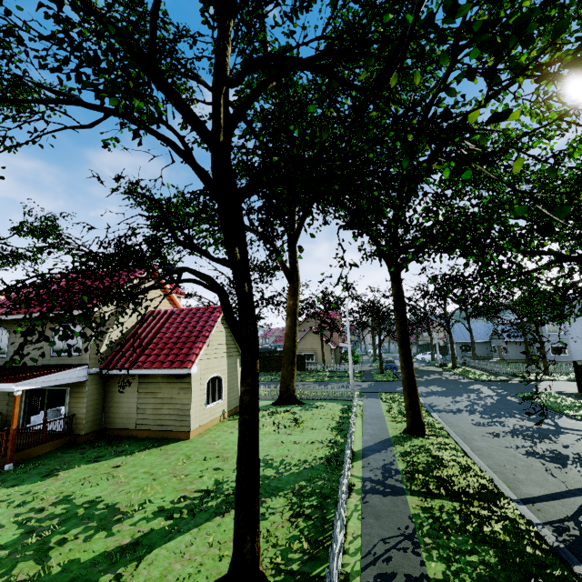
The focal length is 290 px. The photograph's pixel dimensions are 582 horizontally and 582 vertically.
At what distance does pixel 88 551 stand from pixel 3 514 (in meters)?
3.81

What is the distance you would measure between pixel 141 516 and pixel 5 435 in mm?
8131

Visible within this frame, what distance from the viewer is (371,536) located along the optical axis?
671 centimetres

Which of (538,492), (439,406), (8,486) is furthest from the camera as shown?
(439,406)

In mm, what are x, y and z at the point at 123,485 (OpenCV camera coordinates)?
(-5446, 6302, 9445)

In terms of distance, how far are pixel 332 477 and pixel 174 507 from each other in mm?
4765

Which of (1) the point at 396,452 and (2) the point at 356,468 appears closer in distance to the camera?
(2) the point at 356,468

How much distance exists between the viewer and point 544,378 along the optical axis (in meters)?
28.6

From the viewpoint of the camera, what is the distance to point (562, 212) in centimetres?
148

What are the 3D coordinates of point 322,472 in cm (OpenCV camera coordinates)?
(107, 620, 995)

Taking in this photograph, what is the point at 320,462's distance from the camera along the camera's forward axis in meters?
10.7

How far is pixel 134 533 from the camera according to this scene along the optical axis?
6.99m

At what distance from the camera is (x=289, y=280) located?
2275 centimetres

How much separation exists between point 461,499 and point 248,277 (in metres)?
8.59

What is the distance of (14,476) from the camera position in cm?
1034

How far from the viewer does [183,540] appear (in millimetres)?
6621

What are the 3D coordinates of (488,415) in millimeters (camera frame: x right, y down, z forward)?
(11523, 7232, 16953)

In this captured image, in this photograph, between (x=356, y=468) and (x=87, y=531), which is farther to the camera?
(x=356, y=468)

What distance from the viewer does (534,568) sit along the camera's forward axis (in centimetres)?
572

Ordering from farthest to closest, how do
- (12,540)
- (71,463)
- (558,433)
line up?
(558,433), (71,463), (12,540)

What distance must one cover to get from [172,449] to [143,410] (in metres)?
3.18

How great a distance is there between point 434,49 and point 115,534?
14276 mm

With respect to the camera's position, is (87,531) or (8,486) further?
(8,486)
